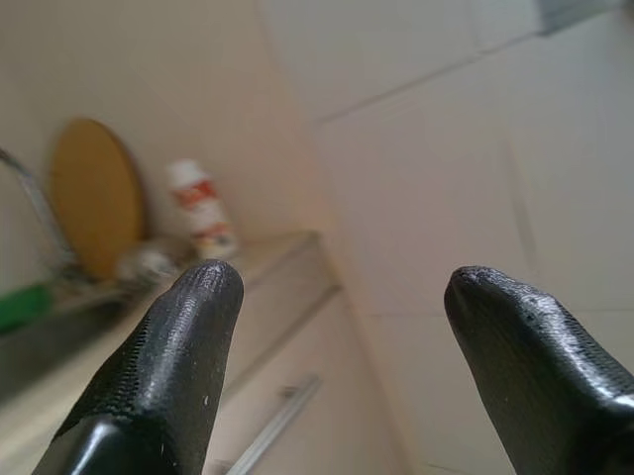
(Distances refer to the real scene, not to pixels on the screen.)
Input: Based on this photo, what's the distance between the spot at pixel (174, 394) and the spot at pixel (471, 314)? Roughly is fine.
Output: about 6 cm
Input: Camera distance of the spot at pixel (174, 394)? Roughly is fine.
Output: about 6 cm
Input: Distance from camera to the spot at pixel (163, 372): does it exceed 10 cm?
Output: no
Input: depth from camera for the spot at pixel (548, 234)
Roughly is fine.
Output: about 35 cm
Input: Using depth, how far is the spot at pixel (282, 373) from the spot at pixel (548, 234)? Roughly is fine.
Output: about 31 cm
